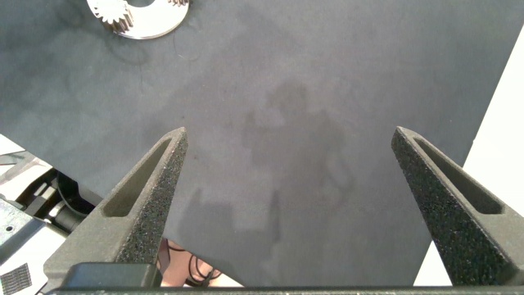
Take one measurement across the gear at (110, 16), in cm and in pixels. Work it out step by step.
True span ≈ 4.7 cm
Edge pixels: (96, 16), (132, 16)
Span in the image = 132 − 96 = 36 px
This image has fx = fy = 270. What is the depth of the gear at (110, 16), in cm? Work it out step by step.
Distance = focal length × true span ÷ span in the image = 270 × 4.7 ÷ 36 = 35.2 cm
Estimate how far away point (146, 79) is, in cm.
36.7
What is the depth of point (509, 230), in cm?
7.1
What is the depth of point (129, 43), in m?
0.370
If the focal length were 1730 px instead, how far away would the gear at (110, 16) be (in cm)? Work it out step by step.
Distance = focal length × true span ÷ span in the image = 1730 × 4.7 ÷ 36 = 225.9 cm
